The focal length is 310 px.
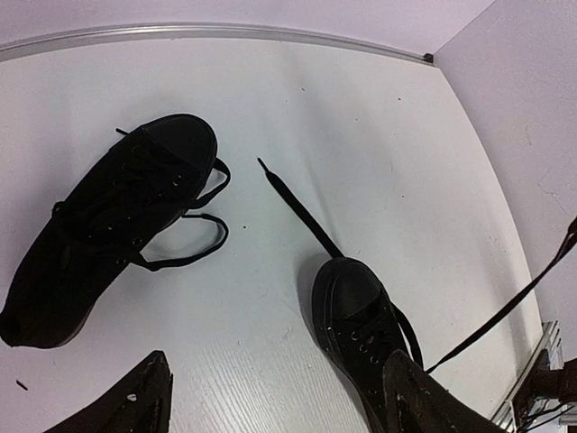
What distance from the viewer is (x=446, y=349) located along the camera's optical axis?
35.8 cm

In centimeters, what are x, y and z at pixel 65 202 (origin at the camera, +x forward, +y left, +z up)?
(18.8, 15.8, 0.6)

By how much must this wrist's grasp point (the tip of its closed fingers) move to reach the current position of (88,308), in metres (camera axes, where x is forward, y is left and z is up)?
(0.100, 0.146, -0.022)

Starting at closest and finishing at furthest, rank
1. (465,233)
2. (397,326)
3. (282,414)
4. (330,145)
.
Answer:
(282,414)
(397,326)
(330,145)
(465,233)

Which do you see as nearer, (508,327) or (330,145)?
(330,145)

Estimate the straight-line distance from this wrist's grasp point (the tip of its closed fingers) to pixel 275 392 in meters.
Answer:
0.201

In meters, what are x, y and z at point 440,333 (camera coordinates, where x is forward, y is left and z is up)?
(0.362, -0.220, -0.168)

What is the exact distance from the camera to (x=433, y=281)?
38.4cm

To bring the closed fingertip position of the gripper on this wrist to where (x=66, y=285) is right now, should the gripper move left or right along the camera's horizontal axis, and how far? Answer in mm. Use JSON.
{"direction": "left", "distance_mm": 148}

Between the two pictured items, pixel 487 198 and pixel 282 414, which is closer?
pixel 282 414

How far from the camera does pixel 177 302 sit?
250 mm

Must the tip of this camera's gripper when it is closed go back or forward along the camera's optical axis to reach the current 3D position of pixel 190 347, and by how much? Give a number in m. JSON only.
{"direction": "forward", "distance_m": 0.147}

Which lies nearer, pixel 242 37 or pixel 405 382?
pixel 405 382

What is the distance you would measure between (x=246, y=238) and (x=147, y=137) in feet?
0.437

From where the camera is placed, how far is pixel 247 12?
1.315ft

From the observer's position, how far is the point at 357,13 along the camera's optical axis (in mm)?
471

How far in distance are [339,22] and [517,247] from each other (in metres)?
0.599

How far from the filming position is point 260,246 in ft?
0.983

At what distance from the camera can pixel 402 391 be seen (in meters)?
0.076

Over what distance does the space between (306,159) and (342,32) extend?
1.072ft

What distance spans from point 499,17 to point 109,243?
2.776ft

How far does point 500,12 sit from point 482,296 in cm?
63.3

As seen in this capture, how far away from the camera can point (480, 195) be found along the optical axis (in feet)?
1.712

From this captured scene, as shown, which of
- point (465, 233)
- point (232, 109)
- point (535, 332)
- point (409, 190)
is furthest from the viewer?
point (535, 332)

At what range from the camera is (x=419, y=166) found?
0.453 meters

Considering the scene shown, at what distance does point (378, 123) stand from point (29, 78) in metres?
0.480

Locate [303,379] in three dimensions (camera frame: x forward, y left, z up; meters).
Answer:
(0.270, -0.022, -0.165)
